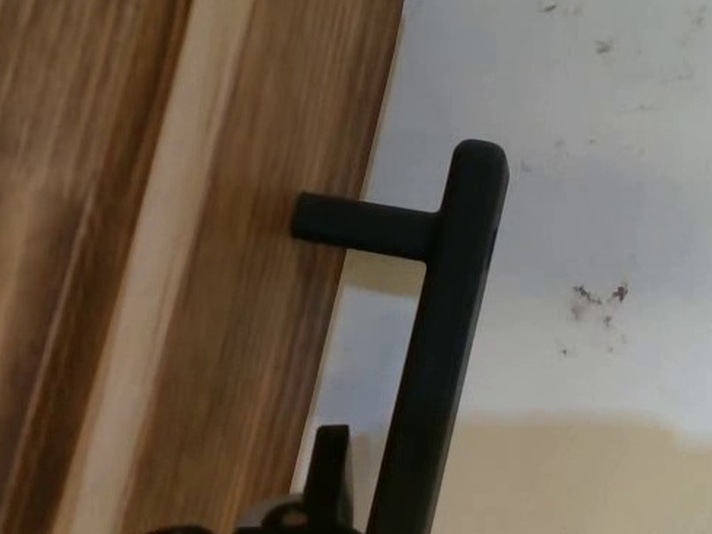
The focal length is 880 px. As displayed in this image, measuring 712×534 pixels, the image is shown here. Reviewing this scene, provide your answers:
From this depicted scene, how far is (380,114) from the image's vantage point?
1.043ft

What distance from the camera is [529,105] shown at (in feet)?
1.00

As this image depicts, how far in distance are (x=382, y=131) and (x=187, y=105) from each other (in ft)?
0.42

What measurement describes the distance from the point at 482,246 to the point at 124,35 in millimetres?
100

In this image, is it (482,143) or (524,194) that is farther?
(524,194)

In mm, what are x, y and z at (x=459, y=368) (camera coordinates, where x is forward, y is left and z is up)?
(226, -27, -26)

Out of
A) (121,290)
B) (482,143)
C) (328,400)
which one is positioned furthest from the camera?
(328,400)

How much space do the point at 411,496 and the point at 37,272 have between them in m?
0.10

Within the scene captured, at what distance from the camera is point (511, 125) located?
0.30 metres

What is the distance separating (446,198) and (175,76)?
77 mm

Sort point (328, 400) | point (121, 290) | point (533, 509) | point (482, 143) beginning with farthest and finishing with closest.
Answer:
1. point (328, 400)
2. point (533, 509)
3. point (482, 143)
4. point (121, 290)

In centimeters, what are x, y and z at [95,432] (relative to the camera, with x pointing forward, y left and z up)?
(18.7, 5.5, -3.5)

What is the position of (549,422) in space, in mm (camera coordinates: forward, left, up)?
(282, -63, -50)

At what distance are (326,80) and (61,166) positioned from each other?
93 millimetres

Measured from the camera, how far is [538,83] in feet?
1.00

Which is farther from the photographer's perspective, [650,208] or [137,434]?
[650,208]

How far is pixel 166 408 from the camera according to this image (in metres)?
0.20

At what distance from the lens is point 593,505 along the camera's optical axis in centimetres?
27.3

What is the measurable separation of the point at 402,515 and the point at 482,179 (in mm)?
89

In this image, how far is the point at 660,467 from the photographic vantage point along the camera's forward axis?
270 mm

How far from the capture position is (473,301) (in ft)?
0.75

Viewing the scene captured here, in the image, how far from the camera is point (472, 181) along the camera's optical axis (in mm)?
230
